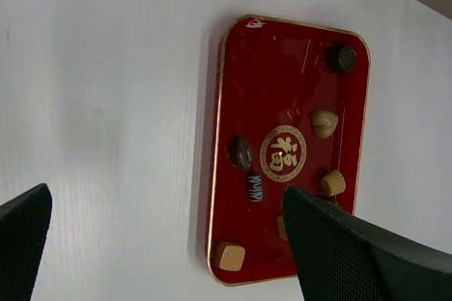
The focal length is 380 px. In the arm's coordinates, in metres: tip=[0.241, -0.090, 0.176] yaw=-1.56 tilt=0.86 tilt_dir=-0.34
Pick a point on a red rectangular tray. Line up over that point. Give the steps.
Red rectangular tray: at (275, 78)
Going straight down, the gripper lands at: (91, 156)
Error right in the picture: about 0.171 m
Error up in the picture: about 0.067 m
Picture right, in the arm's axes = (cos(yaw), sin(yaw)) = (cos(-1.56), sin(-1.56)) = (0.011, -1.000)
Picture up, in the arm's axes = (-sin(yaw), cos(yaw)) = (1.000, 0.011)
Move = error right * picture right + error up * picture up = 0.171 * (0.011, -1.000) + 0.067 * (1.000, 0.011) = (0.069, -0.170) m
Goal = tip + move = (0.241, -0.090) + (0.069, -0.170) = (0.310, -0.260) m
Length of the move = sqrt(0.069^2 + (-0.170)^2) = 0.183 m
Lined up before the move (within 0.02 m)? 0.183 >= 0.02, so no
